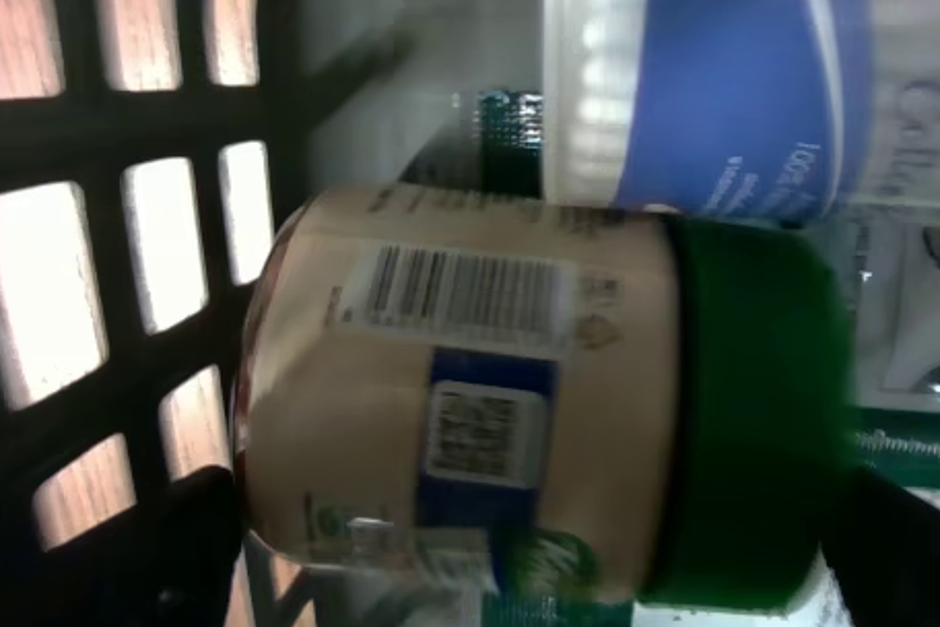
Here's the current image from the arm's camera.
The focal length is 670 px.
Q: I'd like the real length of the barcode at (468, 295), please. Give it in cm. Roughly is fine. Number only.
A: 3
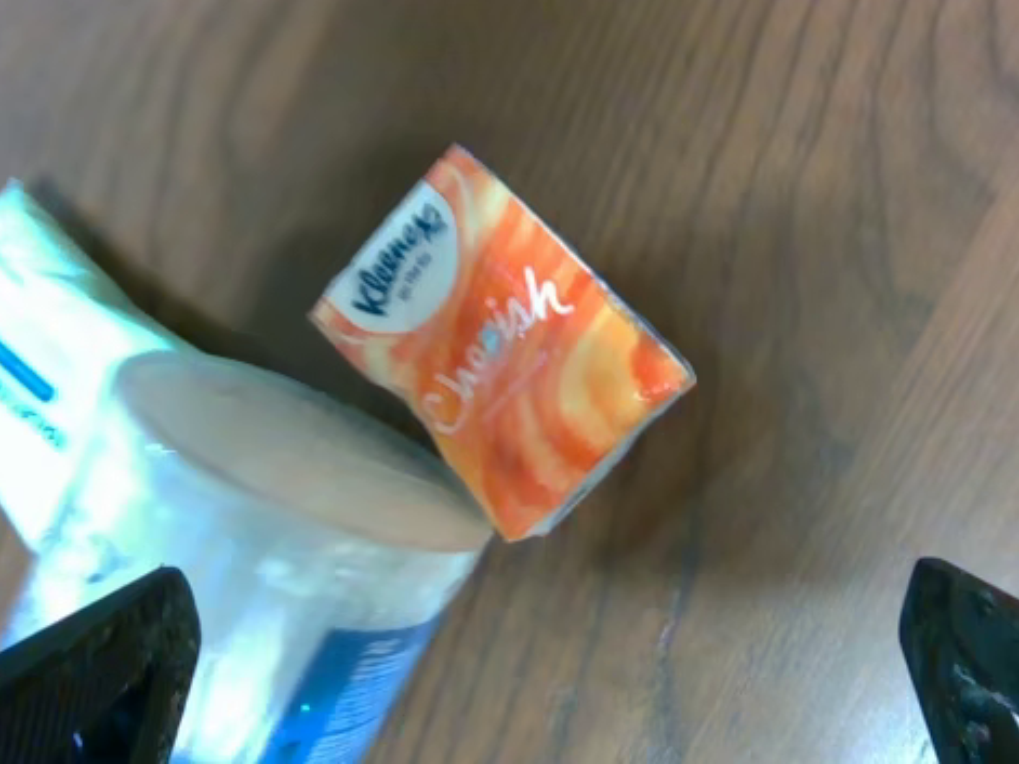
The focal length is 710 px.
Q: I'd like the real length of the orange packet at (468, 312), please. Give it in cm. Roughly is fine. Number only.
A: 7
